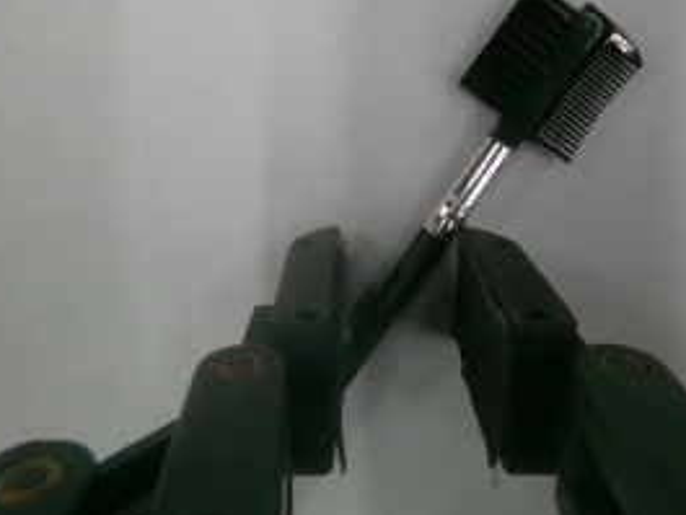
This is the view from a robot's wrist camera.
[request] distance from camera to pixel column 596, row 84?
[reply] 101 mm
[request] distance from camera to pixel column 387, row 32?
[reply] 102 mm
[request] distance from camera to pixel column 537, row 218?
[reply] 108 mm
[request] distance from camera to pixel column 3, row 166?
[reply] 103 mm
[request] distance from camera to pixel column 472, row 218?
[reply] 108 mm
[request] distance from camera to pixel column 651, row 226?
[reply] 110 mm
